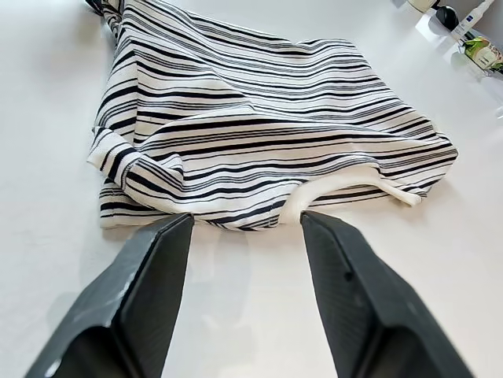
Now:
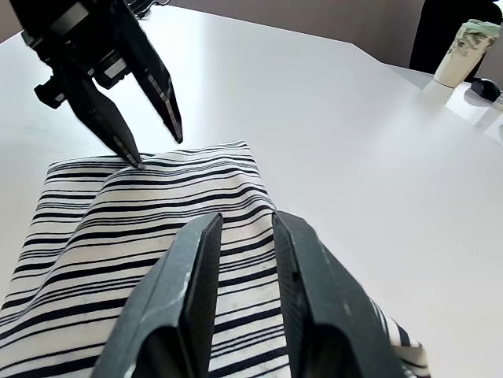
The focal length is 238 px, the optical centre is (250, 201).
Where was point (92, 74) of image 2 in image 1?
out of view
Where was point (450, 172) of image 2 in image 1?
[416, 83]
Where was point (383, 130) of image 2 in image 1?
[370, 42]
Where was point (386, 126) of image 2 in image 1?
[372, 39]
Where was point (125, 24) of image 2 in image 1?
out of view
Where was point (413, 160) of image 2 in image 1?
[391, 70]
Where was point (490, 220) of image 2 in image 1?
[439, 118]
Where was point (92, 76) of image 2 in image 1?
out of view
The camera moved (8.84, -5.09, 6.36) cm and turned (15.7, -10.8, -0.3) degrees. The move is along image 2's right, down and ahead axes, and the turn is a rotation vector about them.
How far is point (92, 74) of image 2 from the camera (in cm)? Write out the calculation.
Same point in image 1: out of view, so can't triangulate
Depth ~ 19.2 cm
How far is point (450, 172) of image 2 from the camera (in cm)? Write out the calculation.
Same point in image 1: (416, 83)
Lens distortion: small
With the camera's turn undone = (416, 83) rotated by (-15.7, 10.8, 0.3) degrees = (472, 145)
Parallax in y = 145 - 172 = -27 px
Pixels from centre = 145 - 201 = -56 px
Depth = (focal length * move down - pixels from centre * move ahead) / parallax = (238 * (-5.09) - (-56) * 6.36) / (-27) = (-1211.42 - (-356.16)) / (-27) = -855.26 / (-27) = 31.7 cm
